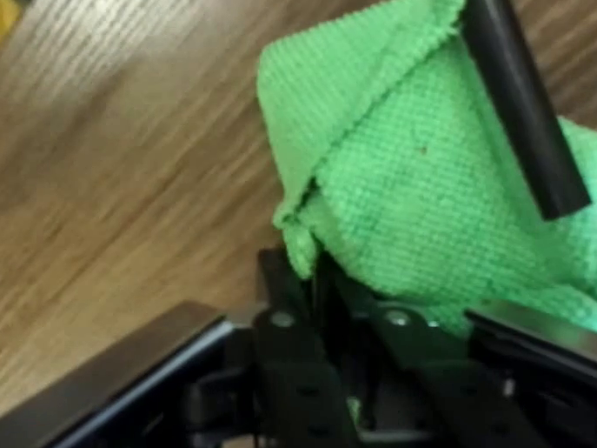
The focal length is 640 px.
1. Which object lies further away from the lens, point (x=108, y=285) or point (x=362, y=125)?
point (x=108, y=285)
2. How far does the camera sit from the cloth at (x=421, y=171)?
14.9 cm
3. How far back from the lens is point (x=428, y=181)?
14.9 cm
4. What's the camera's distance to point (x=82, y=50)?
16.8 cm
